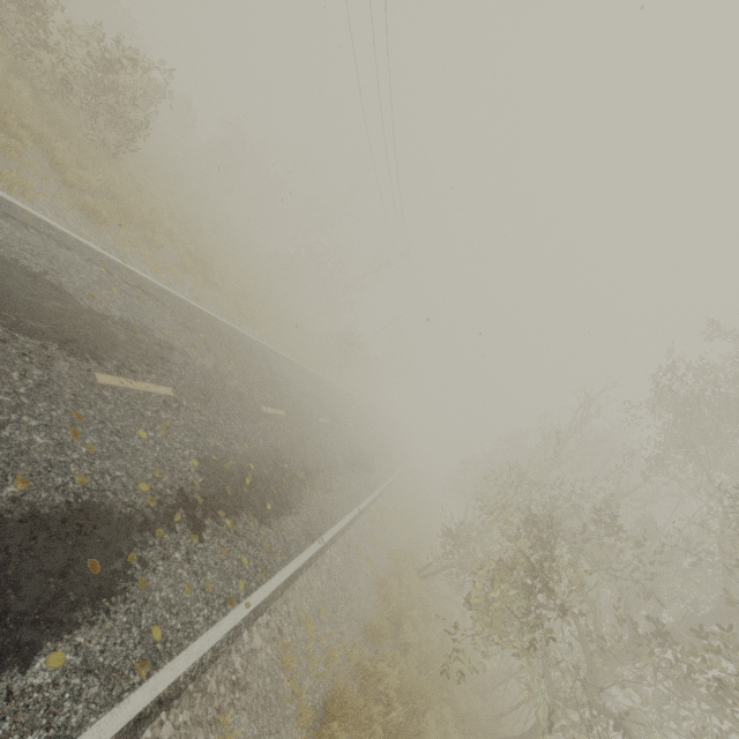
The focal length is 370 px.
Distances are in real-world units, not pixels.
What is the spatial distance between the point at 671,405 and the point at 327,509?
13.0 meters

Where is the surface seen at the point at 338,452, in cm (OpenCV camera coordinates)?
(-119, 322, 1443)

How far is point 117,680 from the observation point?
10.6 feet

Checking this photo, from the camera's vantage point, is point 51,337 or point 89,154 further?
point 89,154

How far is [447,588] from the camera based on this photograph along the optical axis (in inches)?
660

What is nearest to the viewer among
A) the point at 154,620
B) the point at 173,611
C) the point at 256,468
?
the point at 154,620

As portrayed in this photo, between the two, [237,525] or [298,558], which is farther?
[298,558]

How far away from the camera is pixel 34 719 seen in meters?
2.62

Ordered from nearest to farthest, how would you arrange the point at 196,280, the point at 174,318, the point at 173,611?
the point at 173,611
the point at 174,318
the point at 196,280

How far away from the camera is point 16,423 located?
369cm

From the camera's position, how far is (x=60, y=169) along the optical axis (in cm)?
846

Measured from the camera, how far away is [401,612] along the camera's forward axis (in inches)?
376

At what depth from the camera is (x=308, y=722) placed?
16.8ft

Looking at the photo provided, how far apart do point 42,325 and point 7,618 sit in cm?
348

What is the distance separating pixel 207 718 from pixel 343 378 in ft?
95.0

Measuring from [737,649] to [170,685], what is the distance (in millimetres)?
8343

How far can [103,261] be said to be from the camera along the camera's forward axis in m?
7.32

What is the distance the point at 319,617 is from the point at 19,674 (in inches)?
202

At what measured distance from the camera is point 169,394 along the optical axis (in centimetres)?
637

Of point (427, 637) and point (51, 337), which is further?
point (427, 637)

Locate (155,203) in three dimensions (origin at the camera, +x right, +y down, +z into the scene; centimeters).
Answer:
(-742, -574, 1280)
